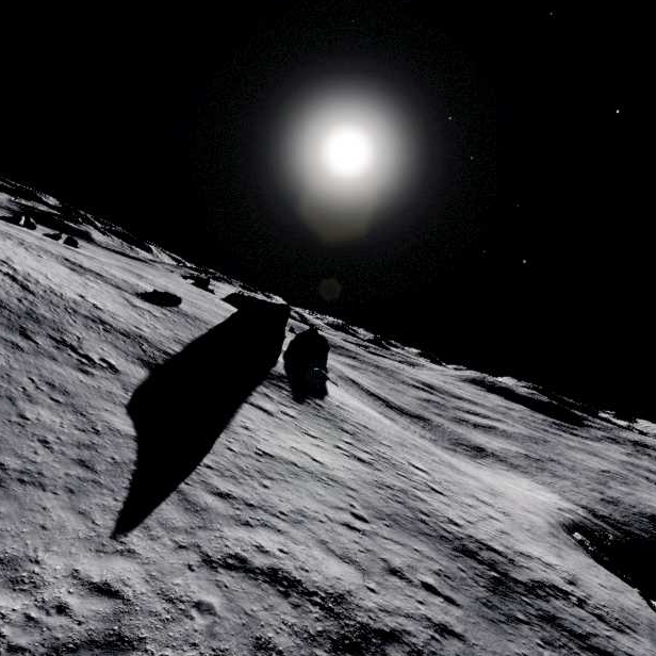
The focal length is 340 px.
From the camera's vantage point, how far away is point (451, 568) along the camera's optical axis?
13173mm

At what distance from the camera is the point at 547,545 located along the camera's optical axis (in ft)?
66.4

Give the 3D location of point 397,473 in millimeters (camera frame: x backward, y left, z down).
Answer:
(-20535, -4178, 8773)

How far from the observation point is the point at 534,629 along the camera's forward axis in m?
11.8

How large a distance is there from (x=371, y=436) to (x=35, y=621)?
2208 centimetres

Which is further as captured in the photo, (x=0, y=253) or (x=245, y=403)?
(x=0, y=253)

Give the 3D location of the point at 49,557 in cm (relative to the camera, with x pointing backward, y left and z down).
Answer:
(-715, 586, 484)

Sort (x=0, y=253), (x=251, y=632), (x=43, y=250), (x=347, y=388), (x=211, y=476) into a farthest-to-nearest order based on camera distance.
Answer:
(x=347, y=388), (x=43, y=250), (x=0, y=253), (x=211, y=476), (x=251, y=632)

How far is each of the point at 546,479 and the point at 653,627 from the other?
205ft

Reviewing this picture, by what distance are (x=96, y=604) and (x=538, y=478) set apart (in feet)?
262

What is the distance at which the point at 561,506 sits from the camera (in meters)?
52.6

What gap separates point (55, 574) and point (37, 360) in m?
10.0

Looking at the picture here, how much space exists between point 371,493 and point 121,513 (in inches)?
429

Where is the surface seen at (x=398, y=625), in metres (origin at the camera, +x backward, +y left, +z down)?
(-9.33, -1.92, 8.13)

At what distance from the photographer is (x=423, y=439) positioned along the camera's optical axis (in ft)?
206

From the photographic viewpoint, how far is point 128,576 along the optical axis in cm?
745

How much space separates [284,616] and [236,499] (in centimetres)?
424

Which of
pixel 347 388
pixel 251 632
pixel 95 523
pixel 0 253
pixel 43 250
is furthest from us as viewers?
pixel 347 388

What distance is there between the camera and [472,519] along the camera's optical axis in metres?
18.7

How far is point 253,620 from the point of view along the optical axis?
768 centimetres

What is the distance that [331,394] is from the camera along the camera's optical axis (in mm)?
36503

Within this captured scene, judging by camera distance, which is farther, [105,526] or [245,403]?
[245,403]

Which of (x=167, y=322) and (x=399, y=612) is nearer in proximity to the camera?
(x=399, y=612)
